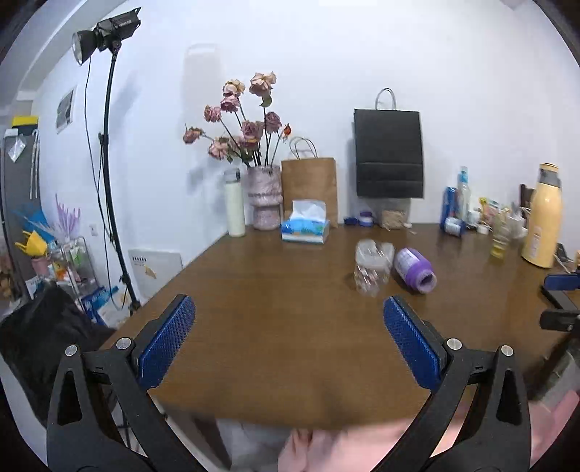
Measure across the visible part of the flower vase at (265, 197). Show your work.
Real size: about 12.3 cm
Opposite edges: (249, 198), (282, 197)
Size in the image = sqrt((282 - 249)^2 + (198 - 197)^2) = 33 px
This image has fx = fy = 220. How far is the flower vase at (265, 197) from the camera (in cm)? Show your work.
Distance from the camera = focal length * real size / size in the image = 220 * 12.3 / 33 = 82.0 cm
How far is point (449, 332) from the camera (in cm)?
25.2
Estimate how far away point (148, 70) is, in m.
0.799
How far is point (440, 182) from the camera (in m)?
0.807
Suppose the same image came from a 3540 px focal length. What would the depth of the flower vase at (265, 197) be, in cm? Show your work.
Distance from the camera = focal length * real size / size in the image = 3540 * 12.3 / 33 = 1319.5 cm
